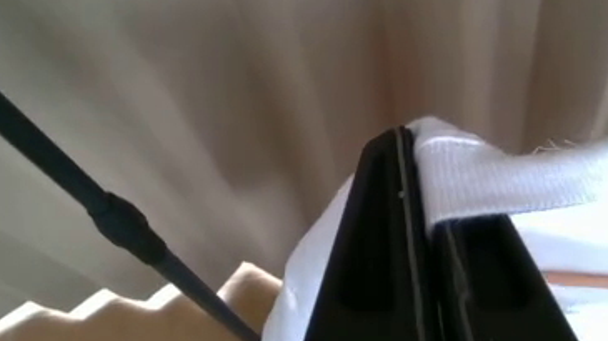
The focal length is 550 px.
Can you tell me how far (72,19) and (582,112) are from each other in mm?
740

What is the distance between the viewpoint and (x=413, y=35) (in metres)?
0.734

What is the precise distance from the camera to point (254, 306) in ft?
4.326

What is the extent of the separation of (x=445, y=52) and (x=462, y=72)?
4.9cm

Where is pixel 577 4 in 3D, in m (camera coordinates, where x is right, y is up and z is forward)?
(0.355, 0.218, 0.663)

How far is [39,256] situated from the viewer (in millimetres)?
1127

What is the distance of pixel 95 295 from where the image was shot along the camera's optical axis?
1.391m

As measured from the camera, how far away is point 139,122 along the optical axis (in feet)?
2.658

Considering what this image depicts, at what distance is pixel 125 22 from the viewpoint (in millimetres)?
657

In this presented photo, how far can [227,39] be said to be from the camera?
0.692 metres

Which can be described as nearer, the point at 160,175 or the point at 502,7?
the point at 502,7

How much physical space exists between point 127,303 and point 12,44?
908 millimetres

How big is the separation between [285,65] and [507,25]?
30.5 cm

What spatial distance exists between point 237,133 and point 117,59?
8.49 inches

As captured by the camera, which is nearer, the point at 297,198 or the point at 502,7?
the point at 502,7

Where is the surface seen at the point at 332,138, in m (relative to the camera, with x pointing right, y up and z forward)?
(0.049, 0.052, 0.892)

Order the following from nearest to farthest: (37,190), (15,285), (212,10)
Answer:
(212,10), (37,190), (15,285)

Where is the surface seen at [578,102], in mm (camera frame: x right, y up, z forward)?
(439, 110, 816)

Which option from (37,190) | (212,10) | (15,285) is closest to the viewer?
(212,10)

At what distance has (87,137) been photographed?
820 millimetres

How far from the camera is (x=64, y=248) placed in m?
1.111

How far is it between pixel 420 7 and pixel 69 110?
487 millimetres
